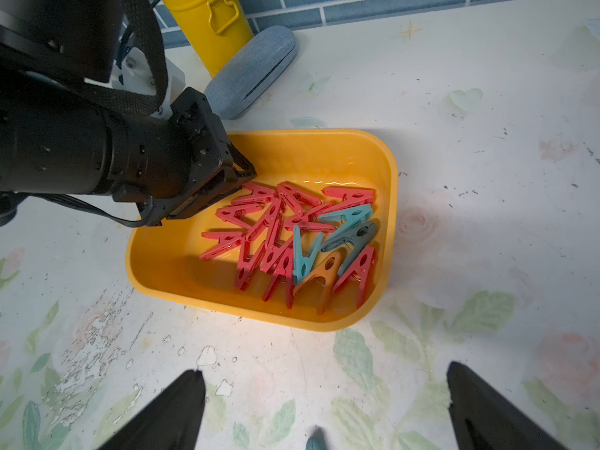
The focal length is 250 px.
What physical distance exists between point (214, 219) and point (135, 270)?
101 millimetres

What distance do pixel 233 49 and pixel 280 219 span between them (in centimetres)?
25.7

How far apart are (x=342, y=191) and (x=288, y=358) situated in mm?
166

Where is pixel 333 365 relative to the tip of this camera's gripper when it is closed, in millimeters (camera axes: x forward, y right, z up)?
(130, 23, -64)

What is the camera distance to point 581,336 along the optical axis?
176 mm

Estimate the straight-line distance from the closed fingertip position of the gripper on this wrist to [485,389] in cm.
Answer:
5.3

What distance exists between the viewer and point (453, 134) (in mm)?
273

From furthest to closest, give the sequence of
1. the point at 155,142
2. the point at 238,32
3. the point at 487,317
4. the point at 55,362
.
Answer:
the point at 238,32, the point at 55,362, the point at 487,317, the point at 155,142

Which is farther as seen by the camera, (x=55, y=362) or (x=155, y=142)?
(x=55, y=362)

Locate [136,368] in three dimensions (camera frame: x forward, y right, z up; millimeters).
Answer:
(281, -174, -144)

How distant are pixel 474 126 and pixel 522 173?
0.069m

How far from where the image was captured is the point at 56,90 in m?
0.135

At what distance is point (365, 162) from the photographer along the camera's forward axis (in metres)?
0.252

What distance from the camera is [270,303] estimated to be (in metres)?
0.260

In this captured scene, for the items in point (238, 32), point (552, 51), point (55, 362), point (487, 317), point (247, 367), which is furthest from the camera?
point (238, 32)

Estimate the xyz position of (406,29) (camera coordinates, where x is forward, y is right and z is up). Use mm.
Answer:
(354, 152, 256)

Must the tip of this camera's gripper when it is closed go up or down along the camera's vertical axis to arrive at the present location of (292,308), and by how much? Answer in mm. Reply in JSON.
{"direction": "down", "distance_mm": 23}

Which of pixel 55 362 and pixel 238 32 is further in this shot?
pixel 238 32

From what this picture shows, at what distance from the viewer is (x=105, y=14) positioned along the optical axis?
13.0cm

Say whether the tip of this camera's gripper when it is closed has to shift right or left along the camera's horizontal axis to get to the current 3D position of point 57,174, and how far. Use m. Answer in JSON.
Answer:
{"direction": "left", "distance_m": 0.132}

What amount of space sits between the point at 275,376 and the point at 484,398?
20.4 cm

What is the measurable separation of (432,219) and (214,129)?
212 mm

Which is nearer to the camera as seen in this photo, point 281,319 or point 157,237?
point 281,319

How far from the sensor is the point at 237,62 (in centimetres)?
36.9

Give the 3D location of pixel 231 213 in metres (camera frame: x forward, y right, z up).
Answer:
(0.310, -0.080, 0.012)

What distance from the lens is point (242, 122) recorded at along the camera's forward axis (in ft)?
1.243

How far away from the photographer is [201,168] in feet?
0.660
